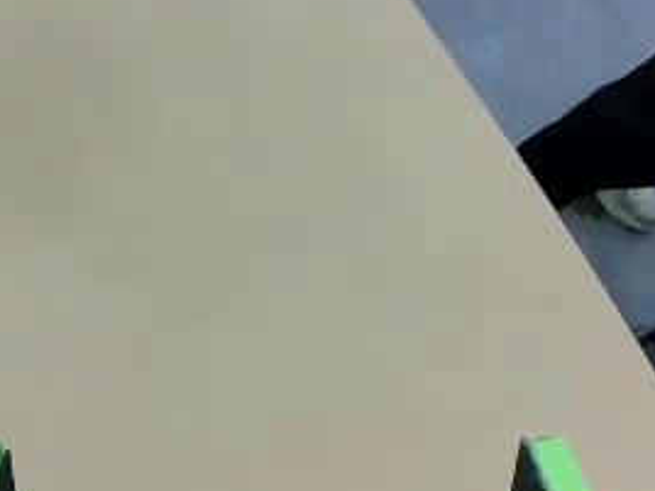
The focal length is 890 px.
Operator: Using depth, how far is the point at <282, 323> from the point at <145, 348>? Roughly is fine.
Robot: 10cm.
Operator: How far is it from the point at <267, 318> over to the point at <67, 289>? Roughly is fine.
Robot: 14cm.
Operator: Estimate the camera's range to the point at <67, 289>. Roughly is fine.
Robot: 60cm.
